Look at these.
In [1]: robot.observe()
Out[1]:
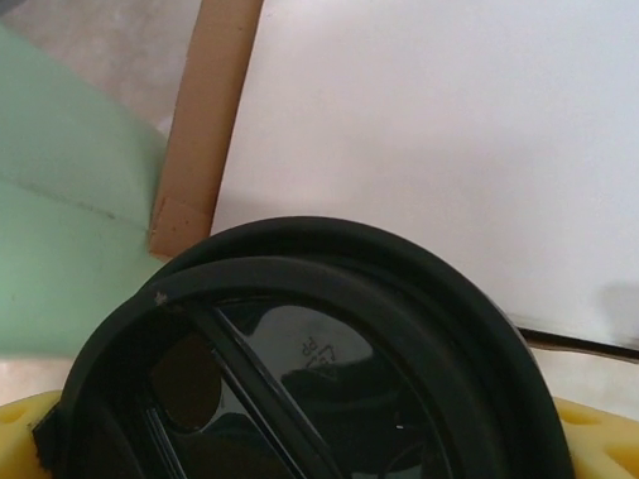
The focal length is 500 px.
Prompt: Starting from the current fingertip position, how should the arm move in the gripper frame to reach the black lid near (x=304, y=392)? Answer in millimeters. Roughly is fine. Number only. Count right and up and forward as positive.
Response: 1, 21, -14

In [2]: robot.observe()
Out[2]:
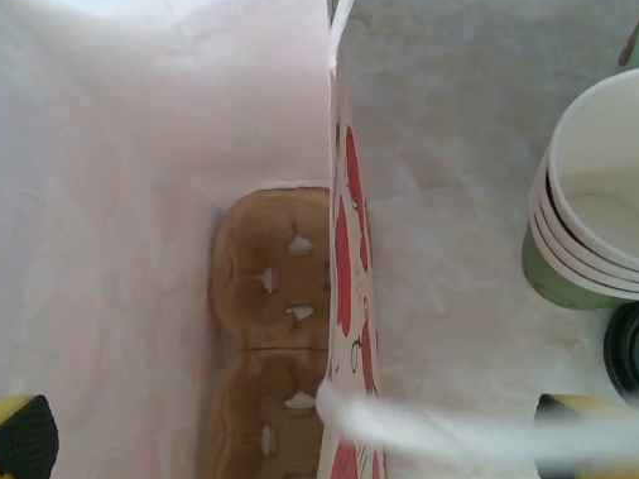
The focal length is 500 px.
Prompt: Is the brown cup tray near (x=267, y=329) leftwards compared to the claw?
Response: yes

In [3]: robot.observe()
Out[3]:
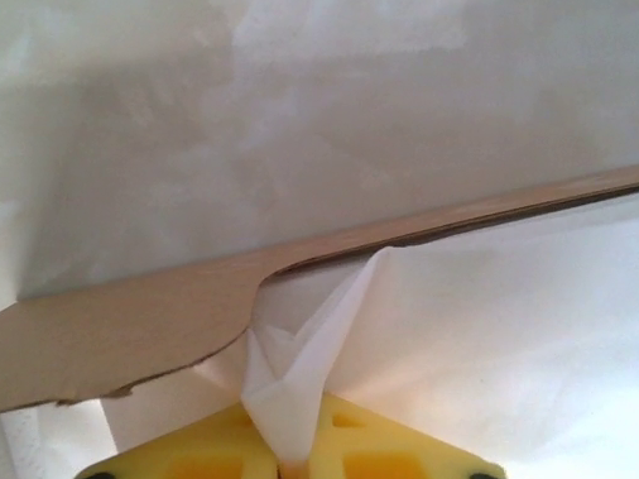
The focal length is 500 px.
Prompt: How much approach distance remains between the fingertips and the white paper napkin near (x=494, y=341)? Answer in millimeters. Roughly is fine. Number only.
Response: 20

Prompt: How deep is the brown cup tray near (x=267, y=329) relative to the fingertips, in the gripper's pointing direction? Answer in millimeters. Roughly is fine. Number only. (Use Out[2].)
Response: 210

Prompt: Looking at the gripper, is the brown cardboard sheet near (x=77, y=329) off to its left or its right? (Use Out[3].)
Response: left

